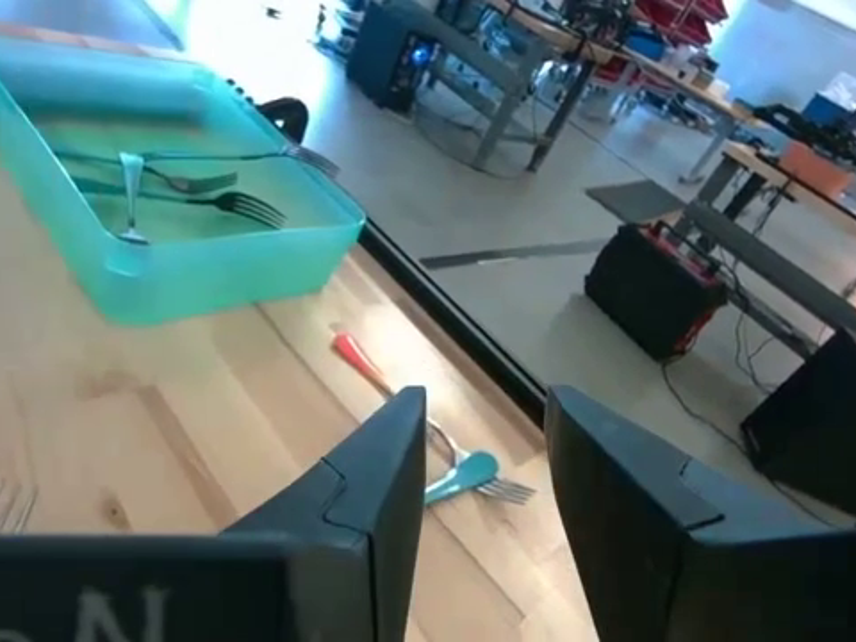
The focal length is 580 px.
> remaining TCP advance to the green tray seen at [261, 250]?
~26.7 cm
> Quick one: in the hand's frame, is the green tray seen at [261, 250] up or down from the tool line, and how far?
3.6 cm down
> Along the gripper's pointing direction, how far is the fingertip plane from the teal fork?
~20.9 cm
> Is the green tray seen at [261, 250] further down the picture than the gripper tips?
no
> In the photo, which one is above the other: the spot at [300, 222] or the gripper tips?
the spot at [300, 222]
